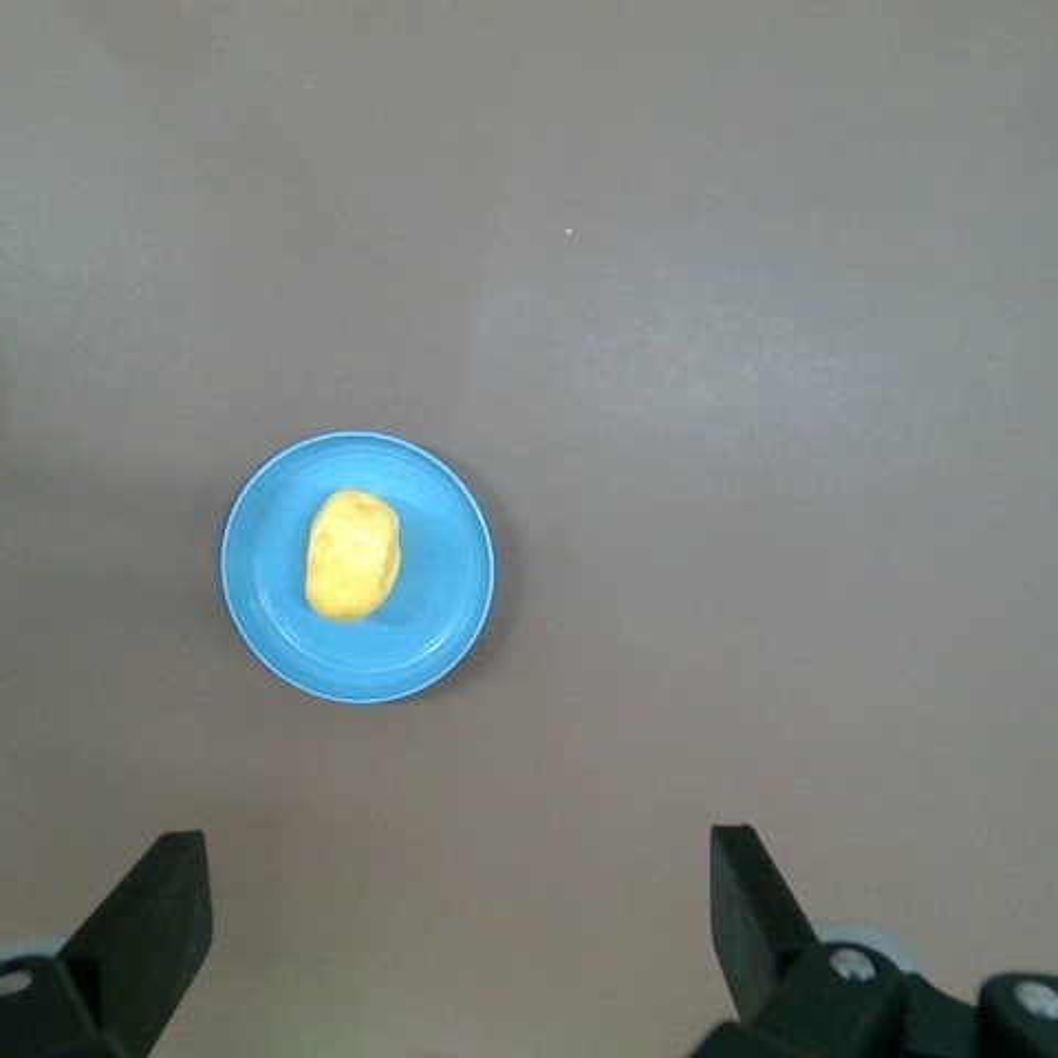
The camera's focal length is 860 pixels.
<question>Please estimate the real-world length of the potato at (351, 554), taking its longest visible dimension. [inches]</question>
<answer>3.5 in</answer>
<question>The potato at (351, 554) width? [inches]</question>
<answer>2.5 in</answer>
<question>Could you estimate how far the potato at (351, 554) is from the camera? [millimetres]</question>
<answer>577 mm</answer>
